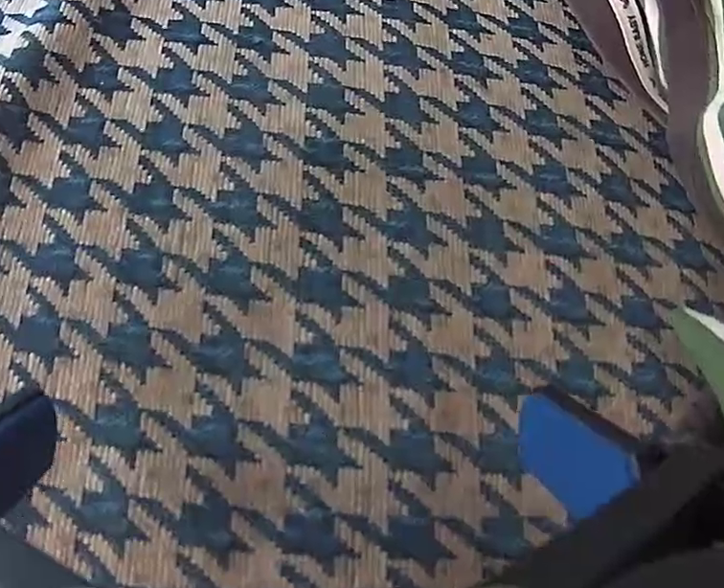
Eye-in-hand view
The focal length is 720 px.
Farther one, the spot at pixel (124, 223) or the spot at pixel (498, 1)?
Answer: spot at pixel (498, 1)
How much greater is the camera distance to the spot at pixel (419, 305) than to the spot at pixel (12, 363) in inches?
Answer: 1.1
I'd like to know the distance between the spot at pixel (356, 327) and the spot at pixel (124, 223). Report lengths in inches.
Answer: 2.4
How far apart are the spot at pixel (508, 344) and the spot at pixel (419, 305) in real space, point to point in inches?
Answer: 0.9
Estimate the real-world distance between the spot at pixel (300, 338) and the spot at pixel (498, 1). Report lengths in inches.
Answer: 5.4
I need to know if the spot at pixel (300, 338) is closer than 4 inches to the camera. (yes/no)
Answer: No.
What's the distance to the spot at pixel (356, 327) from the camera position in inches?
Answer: 6.6
